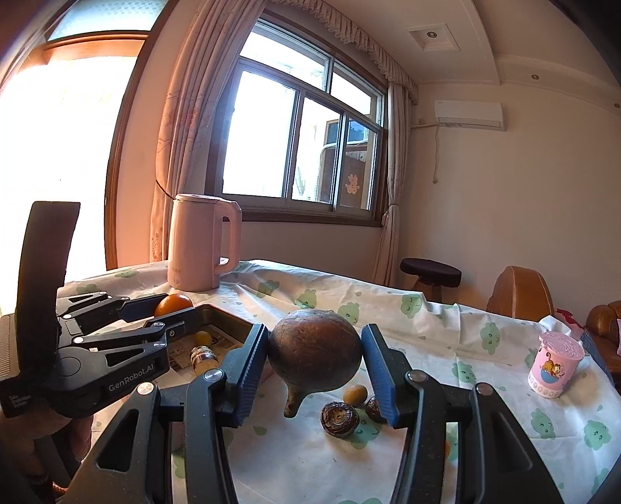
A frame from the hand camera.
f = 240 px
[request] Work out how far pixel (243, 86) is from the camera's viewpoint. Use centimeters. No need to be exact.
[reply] 114 cm
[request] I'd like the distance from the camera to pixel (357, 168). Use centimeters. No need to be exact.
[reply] 217 cm
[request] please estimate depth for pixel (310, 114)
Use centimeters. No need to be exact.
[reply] 158 cm
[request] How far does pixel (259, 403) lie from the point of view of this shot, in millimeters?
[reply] 228 mm
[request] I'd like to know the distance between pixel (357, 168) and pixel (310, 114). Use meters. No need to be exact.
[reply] 0.77 m
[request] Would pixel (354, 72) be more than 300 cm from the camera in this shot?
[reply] nope
